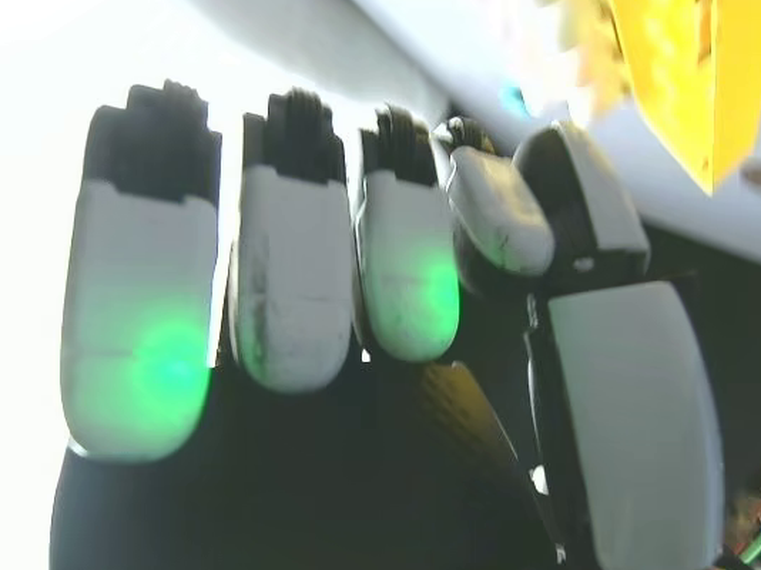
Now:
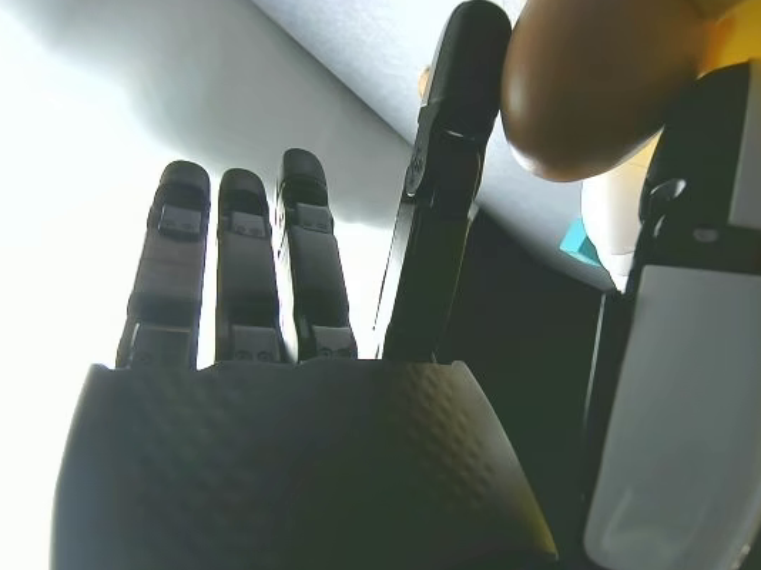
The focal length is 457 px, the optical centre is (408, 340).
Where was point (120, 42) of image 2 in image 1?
out of view
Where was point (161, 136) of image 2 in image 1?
[205, 4]
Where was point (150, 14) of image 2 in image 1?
out of view
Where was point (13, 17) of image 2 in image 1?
out of view
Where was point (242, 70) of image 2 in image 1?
out of view
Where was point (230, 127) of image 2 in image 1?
[255, 4]
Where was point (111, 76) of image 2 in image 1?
out of view
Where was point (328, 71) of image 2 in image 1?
out of view
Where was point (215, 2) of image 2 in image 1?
out of view
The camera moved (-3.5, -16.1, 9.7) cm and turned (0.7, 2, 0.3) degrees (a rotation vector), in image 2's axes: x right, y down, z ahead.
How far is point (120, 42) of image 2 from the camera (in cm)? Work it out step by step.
Match in image 1: out of view, so can't triangulate
Depth ≈ 24.1 cm
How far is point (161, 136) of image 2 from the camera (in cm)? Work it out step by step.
Match in image 1: (205, 4)
Lens distortion: too large to triangulate
Depth ≈ 28.7 cm
